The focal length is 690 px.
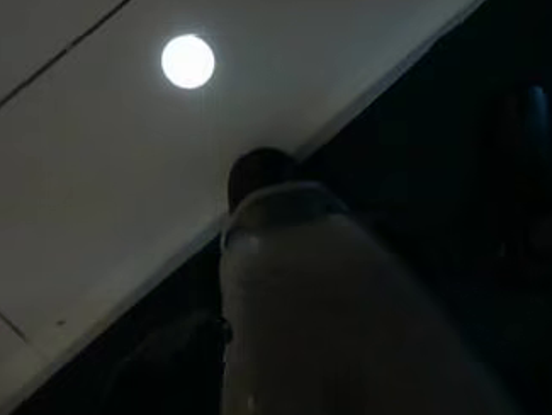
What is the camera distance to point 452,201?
61.4 cm

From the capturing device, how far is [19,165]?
1.933ft

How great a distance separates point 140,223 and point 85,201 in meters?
0.047

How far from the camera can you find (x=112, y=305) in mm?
611

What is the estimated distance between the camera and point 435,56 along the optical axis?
59.7cm

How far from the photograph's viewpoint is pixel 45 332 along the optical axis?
61.0 cm

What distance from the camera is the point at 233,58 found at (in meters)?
0.585

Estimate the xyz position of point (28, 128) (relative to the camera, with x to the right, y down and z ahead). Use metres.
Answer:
(-0.198, -0.063, 0.585)

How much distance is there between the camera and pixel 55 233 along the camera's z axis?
1.963 ft

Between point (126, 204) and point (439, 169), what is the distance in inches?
10.73

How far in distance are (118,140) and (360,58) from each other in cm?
21.4

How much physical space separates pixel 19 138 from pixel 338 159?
26.2 centimetres

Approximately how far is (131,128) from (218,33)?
4.17 inches

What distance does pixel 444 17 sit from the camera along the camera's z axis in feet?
1.933

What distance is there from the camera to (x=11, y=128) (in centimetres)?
58.4

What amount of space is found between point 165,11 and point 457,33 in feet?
0.811

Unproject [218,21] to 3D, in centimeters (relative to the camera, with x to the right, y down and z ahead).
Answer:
(-4.6, -15.2, 58.0)

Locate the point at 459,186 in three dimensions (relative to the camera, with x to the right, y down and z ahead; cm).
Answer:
(16.6, -1.9, 61.3)
